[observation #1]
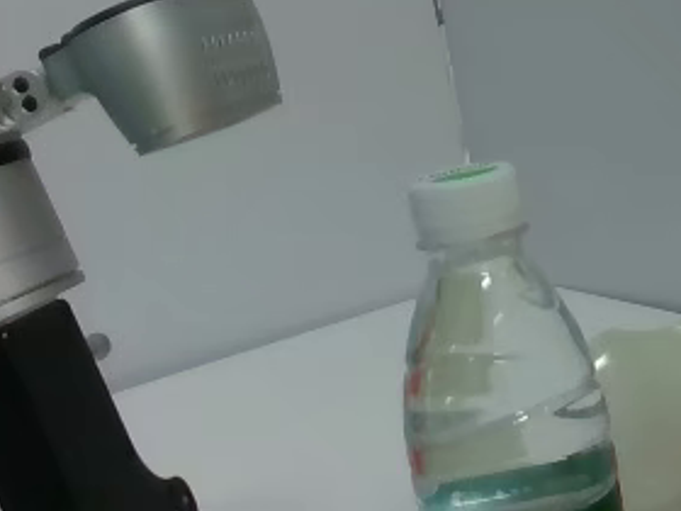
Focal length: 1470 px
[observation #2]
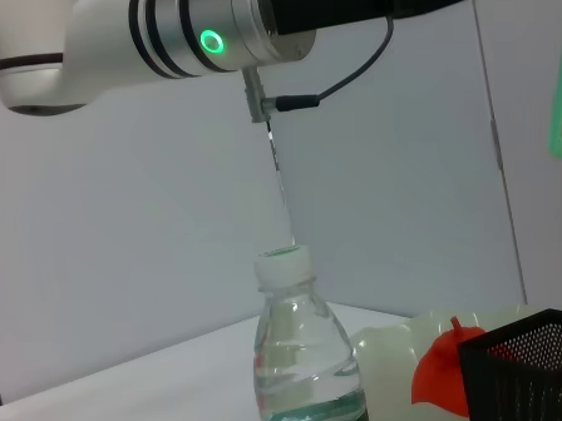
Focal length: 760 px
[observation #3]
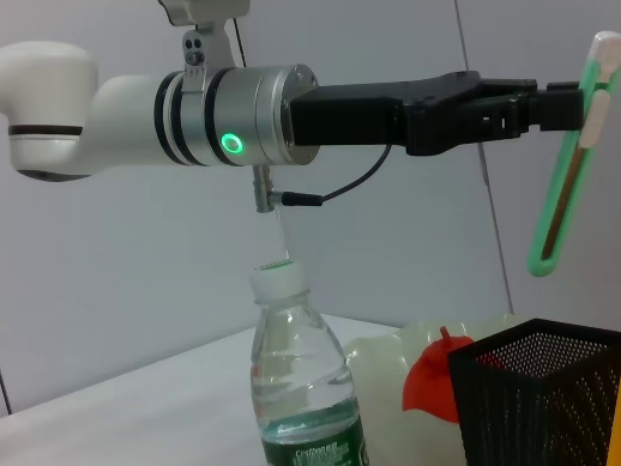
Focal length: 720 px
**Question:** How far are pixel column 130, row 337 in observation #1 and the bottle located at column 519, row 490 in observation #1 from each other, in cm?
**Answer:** 58.1

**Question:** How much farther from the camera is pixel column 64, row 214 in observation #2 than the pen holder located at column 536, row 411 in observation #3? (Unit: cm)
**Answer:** 55.5

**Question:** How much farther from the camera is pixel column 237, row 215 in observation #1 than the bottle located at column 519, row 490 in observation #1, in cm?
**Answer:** 56.9

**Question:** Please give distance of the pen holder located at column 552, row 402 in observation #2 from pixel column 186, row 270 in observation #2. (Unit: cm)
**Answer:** 67.6

